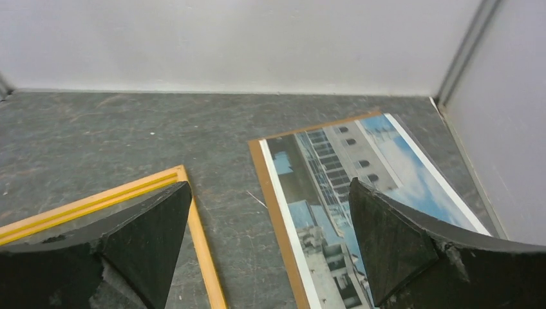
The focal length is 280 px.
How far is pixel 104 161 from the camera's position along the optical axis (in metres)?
0.571

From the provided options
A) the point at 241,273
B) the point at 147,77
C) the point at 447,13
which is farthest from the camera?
the point at 147,77

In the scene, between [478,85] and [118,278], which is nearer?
[118,278]

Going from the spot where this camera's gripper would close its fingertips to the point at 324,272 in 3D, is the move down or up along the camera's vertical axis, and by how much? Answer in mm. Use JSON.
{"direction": "down", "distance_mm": 151}

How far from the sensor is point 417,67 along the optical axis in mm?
629

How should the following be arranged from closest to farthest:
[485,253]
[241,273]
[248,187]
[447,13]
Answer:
[485,253] < [241,273] < [248,187] < [447,13]

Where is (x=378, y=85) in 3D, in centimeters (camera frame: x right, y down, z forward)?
(26.1, -16.9, 67.5)

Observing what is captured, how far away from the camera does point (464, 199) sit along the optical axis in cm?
46.8

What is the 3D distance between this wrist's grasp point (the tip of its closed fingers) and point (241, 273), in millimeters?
304

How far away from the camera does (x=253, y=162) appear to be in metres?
0.546

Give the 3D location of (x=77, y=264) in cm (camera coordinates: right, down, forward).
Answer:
(-4.4, 2.5, 6.3)

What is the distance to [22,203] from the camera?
0.513m

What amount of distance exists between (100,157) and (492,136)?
762mm

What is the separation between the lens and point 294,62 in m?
0.655

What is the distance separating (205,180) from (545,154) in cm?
53.4

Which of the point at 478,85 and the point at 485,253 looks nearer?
the point at 485,253

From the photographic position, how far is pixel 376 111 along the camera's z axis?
62.9 centimetres

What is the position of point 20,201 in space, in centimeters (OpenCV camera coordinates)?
(-47.0, 8.5, 51.7)

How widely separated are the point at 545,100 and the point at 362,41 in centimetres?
32.9

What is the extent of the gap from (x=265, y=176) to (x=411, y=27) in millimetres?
429

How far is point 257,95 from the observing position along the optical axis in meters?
0.690

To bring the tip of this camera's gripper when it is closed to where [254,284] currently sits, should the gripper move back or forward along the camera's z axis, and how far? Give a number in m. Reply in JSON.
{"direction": "forward", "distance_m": 0.246}

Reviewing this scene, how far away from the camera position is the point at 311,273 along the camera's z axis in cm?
39.8

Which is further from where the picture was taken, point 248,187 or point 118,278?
point 248,187

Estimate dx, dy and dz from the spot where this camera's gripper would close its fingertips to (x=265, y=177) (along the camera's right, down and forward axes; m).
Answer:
(-0.009, 0.025, 0.367)

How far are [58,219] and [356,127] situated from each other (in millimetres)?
585

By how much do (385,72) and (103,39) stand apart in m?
0.677
